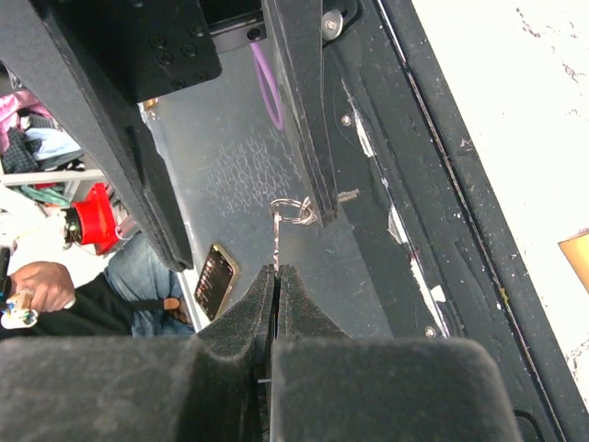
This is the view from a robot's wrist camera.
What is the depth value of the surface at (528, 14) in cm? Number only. 26.9
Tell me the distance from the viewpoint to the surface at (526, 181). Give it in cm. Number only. 28.8
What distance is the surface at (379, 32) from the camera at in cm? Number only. 35.5
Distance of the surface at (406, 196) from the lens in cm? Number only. 36.5
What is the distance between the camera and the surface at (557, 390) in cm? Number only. 30.2
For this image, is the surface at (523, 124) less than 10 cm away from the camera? no
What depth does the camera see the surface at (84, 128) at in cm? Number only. 10.1
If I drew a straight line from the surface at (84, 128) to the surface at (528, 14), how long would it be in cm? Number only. 31.6
